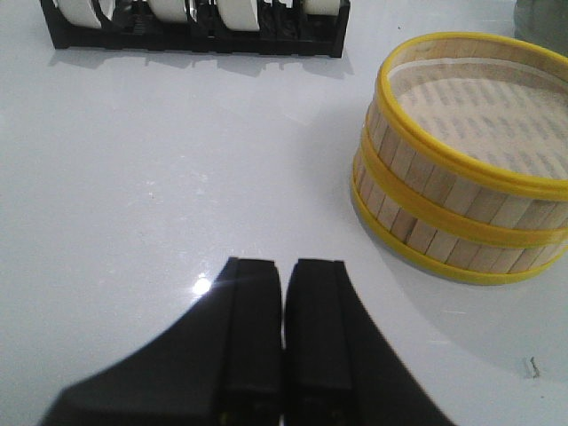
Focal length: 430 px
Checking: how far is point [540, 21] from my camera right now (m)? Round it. 0.65 m.
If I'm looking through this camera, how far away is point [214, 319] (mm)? 84 mm.
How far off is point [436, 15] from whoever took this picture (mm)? 767 mm.
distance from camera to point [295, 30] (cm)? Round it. 64 cm.
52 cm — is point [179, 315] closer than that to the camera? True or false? True.
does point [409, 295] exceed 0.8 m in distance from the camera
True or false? False.
